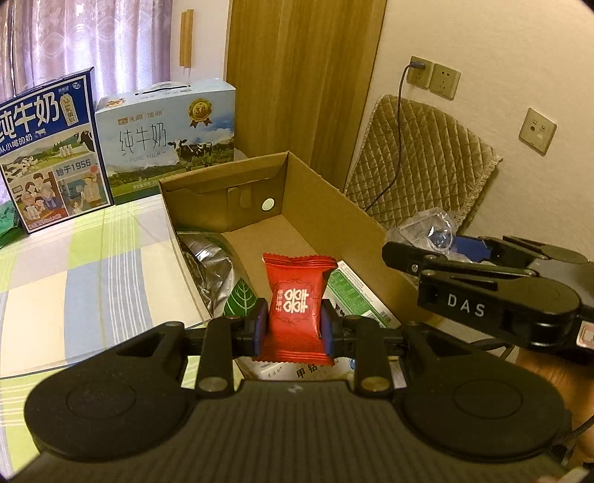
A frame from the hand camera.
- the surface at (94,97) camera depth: 34 cm.
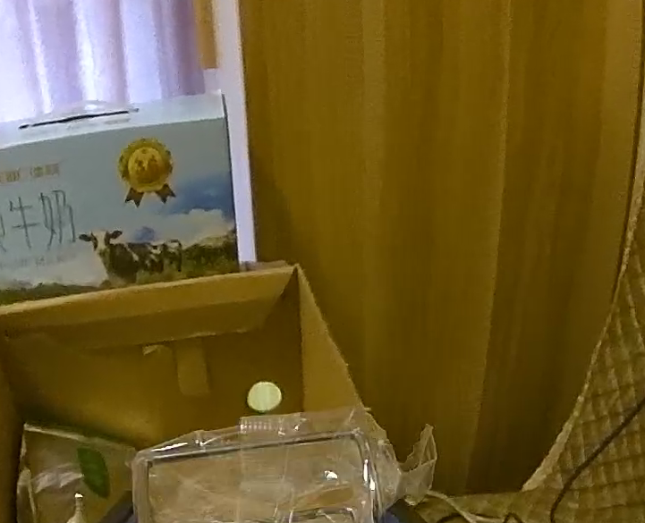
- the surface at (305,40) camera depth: 68 cm.
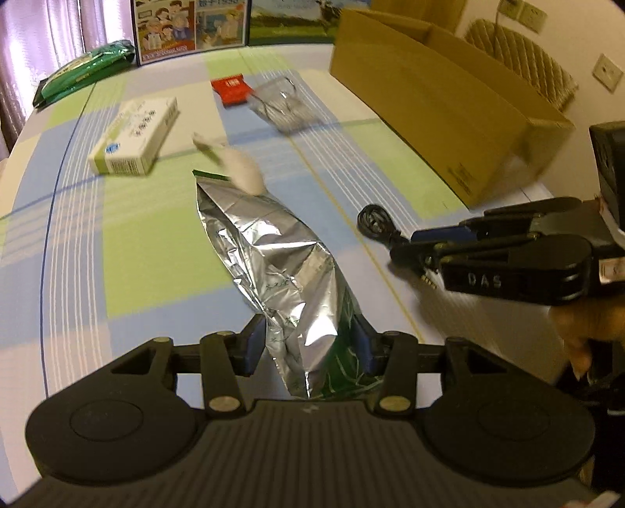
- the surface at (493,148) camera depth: 24 cm.
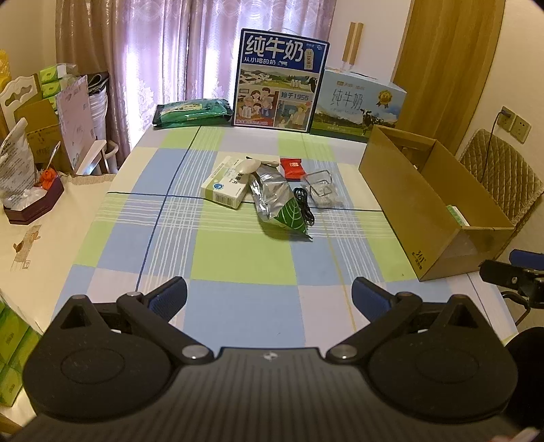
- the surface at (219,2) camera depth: 105 cm.
